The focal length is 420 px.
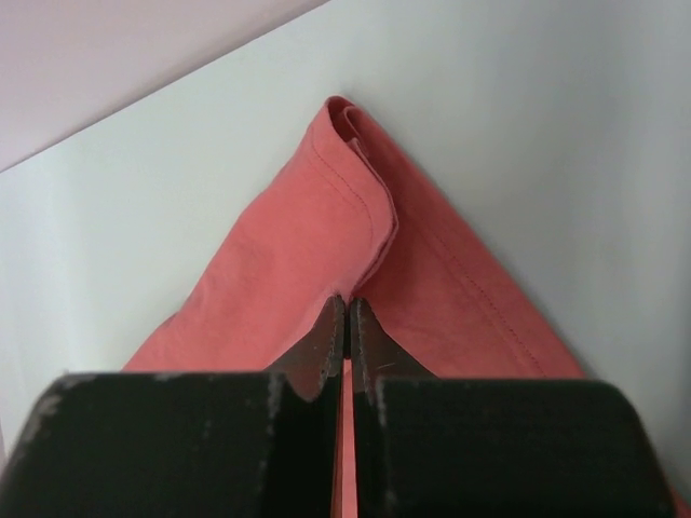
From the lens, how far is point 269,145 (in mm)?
245

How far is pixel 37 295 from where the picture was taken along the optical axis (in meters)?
0.53

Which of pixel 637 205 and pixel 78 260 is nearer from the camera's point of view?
pixel 637 205

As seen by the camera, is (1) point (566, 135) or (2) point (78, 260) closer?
(1) point (566, 135)

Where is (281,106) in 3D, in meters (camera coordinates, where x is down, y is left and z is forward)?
(-0.086, 0.039, 0.234)

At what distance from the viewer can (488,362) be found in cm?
17.9

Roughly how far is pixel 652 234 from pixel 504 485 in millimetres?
149

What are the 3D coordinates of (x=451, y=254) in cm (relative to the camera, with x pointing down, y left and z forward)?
(-0.3, -4.2, 17.6)

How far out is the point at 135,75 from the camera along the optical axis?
30.3 cm

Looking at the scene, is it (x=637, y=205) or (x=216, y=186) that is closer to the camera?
(x=637, y=205)

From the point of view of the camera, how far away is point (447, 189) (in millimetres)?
186

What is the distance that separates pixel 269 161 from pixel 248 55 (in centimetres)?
6.2

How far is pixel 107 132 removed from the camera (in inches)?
13.99

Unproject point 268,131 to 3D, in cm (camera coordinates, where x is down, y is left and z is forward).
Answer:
(-7.5, 4.8, 24.4)

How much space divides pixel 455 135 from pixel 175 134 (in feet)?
0.69

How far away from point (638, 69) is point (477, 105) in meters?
0.06

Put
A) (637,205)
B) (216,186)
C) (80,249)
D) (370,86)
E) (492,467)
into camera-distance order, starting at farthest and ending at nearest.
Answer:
1. (80,249)
2. (216,186)
3. (370,86)
4. (637,205)
5. (492,467)

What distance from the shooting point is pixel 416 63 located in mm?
185

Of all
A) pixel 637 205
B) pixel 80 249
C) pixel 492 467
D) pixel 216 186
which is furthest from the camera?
pixel 80 249

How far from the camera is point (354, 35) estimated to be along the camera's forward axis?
0.20 meters

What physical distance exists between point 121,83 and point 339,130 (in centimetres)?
22.6

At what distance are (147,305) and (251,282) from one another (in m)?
0.18

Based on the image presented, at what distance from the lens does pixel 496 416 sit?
0.114 ft
